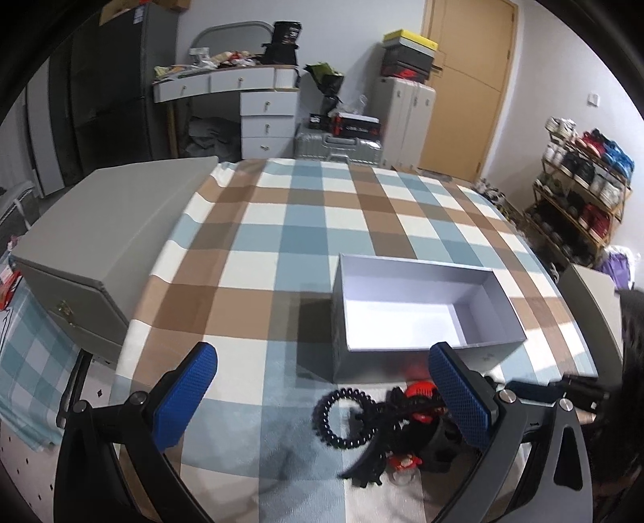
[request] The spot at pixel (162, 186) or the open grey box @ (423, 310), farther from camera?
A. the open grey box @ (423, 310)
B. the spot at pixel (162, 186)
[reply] B. the spot at pixel (162, 186)
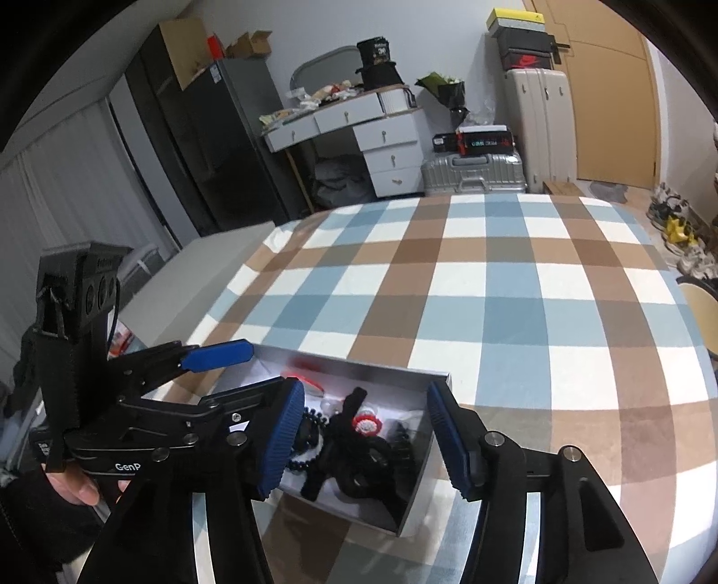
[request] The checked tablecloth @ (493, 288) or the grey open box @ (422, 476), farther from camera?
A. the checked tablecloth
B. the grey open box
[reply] A. the checked tablecloth
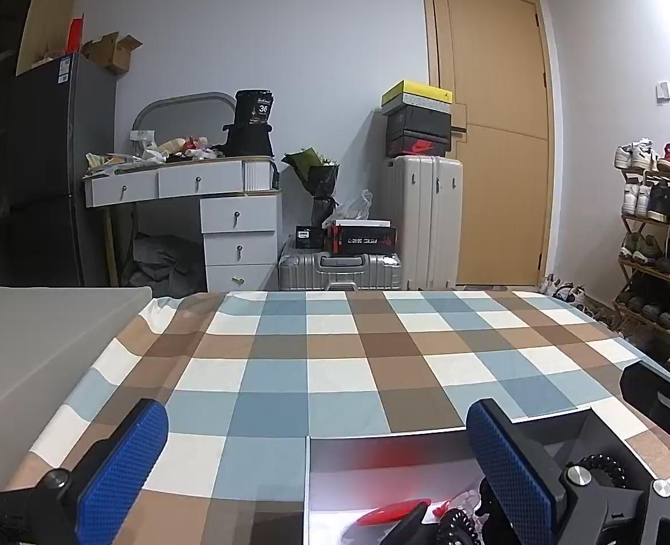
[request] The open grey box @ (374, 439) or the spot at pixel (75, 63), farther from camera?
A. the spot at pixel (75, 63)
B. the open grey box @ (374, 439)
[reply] A. the spot at pixel (75, 63)
